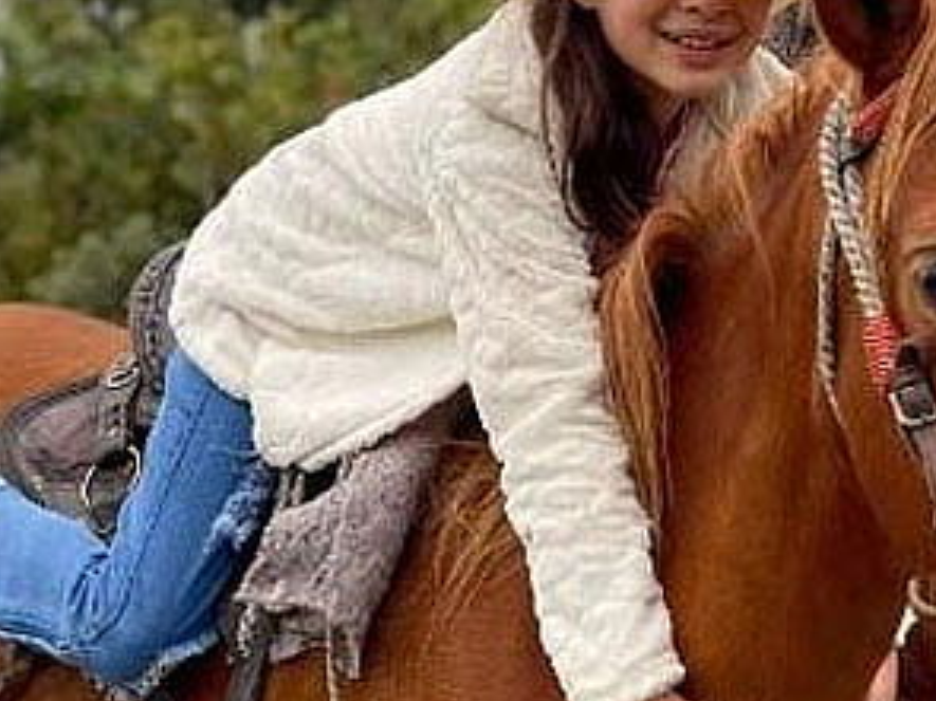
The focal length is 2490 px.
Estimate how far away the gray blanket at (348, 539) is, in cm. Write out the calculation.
Edge pixels: (454, 401), (344, 674)
Physical size: about 35.3 cm
Apparent size = sqrt((454 - 344)^2 + (674 - 401)^2) = 294 px
Depth = focal length * physical size / apparent size = 2490 * 35.3 / 294 = 299.0 cm
